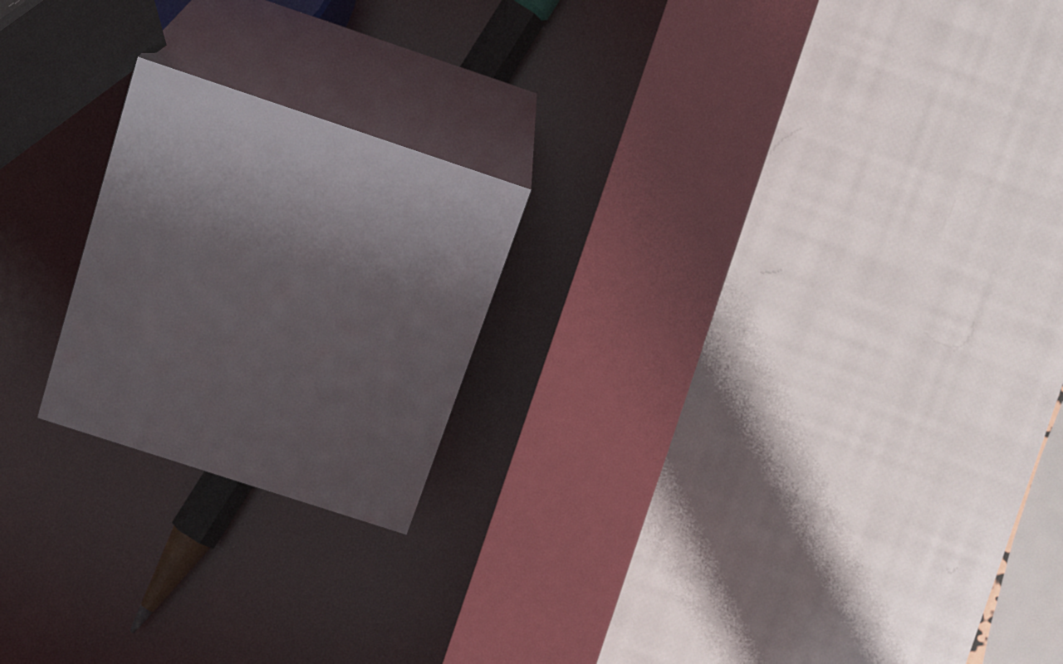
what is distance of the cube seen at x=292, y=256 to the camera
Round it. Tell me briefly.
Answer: Somewhere near 0.25 m.
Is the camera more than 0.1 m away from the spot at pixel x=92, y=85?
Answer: Yep.
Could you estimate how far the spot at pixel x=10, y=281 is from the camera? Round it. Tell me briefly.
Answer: 0.32 m, roughly.
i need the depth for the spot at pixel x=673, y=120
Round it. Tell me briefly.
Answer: Maybe 0.15 m.
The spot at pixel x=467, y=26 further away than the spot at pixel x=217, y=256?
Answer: Yep.
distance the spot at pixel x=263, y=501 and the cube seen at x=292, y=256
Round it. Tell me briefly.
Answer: roughly 0.07 m
